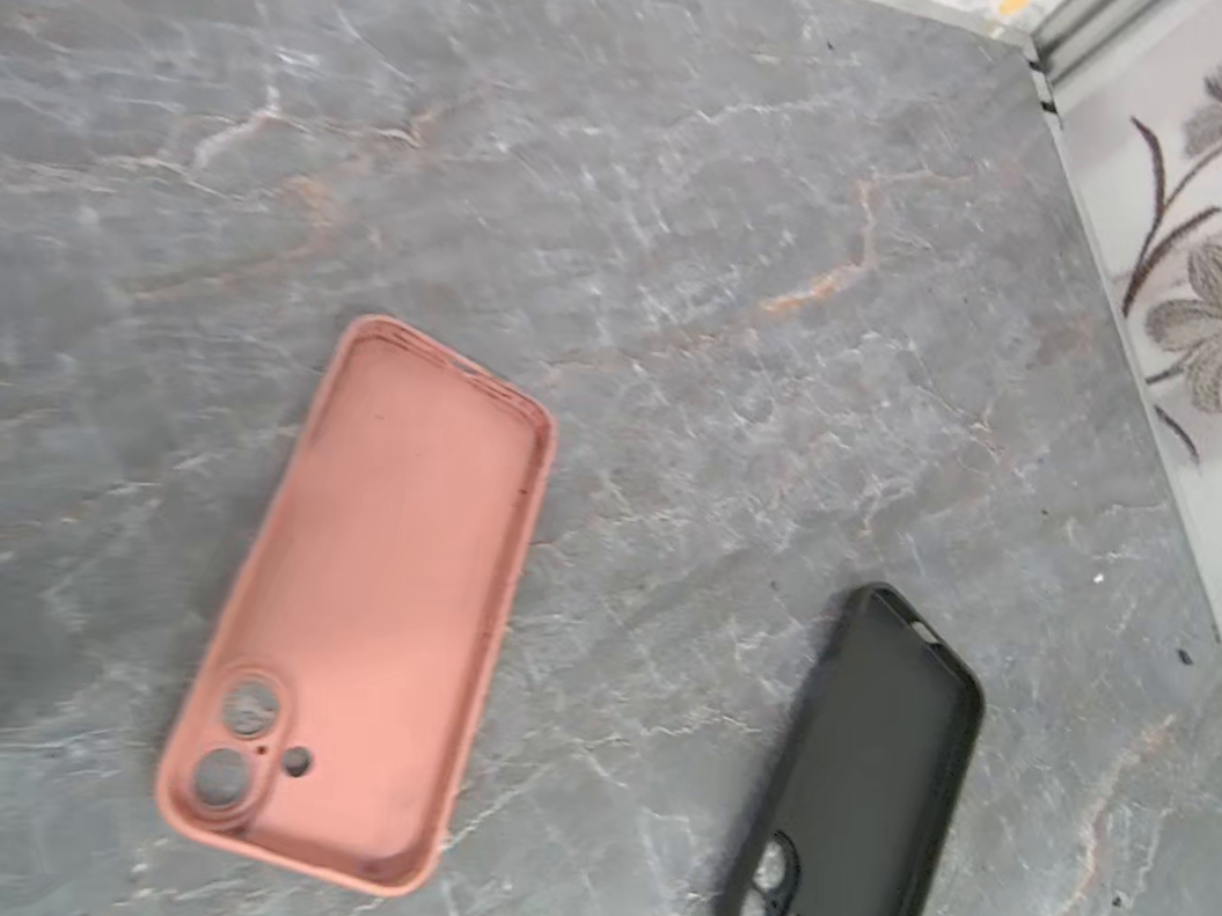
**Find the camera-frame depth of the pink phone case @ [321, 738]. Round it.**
That's 21 centimeters.

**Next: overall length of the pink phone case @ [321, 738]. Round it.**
Roughly 15 centimeters at its longest.

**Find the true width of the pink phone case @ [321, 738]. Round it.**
I'd estimate 8 centimeters.

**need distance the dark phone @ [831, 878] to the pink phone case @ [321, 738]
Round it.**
Just about 18 centimeters.

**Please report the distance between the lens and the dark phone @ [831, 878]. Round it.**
Roughly 27 centimeters from the viewpoint.

